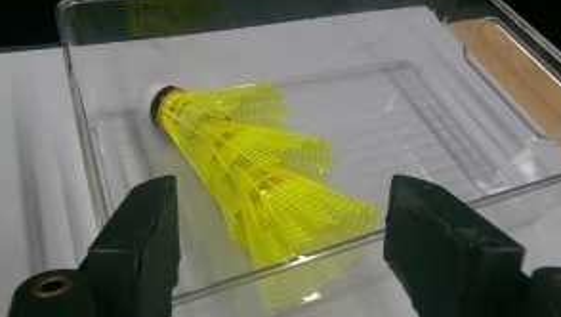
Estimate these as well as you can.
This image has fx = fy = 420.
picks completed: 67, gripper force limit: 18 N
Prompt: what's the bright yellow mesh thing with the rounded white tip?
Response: a shuttlecock

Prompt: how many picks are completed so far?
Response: 67 picks

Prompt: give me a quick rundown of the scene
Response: A bright yellow shuttlecock with a white tip lies in a clear plastic tray, with white surface showing underneath. Two black gripper fingers reach in from the bottom left and bottom right. A bit of wood-coloured surface shows at the upper right.

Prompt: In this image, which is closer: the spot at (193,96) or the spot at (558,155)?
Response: the spot at (193,96)

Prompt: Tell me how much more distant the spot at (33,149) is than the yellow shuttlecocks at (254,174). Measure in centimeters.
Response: roughly 4.0 cm

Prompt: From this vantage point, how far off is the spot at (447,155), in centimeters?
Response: roughly 29.3 cm

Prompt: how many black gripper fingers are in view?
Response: Two black gripper fingers are in view.

